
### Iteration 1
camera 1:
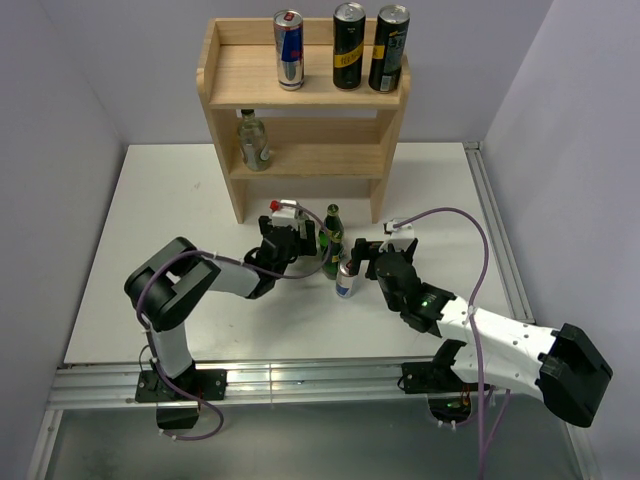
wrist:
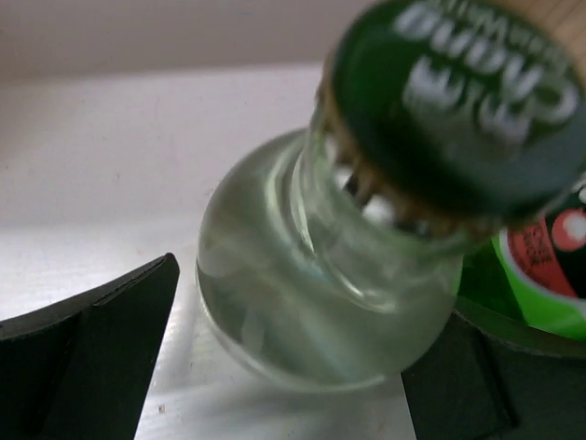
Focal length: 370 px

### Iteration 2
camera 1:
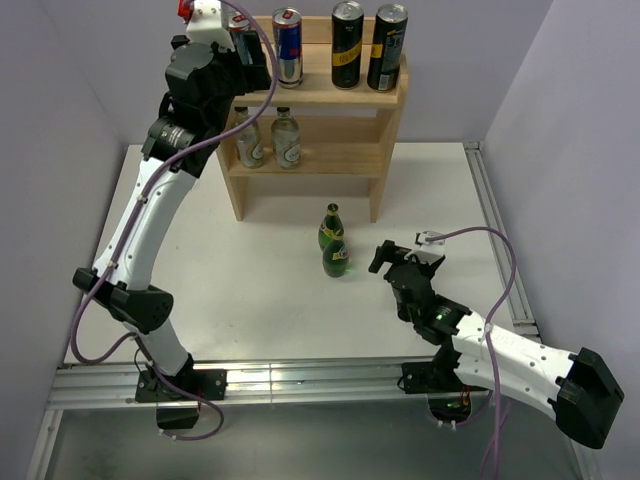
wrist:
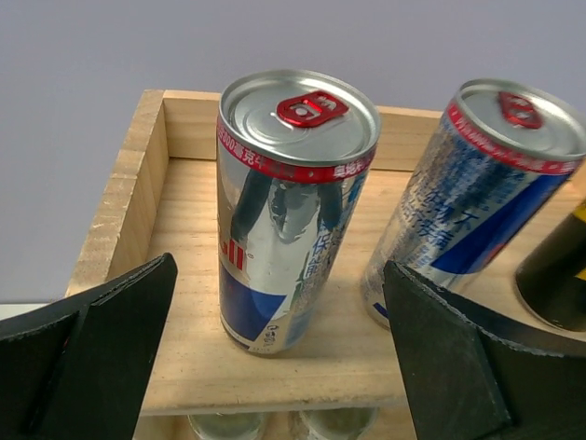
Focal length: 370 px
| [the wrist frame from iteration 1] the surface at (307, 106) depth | 24 cm |
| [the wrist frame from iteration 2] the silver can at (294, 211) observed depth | 12 cm |
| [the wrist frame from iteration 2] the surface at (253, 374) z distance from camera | 19 cm |
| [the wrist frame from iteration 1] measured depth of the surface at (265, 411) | 17 cm |
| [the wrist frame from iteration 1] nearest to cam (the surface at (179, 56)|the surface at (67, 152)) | the surface at (67, 152) |
